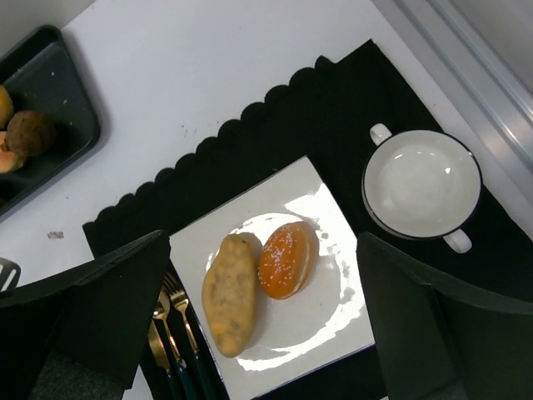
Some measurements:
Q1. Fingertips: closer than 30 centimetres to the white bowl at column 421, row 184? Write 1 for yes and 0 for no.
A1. 1

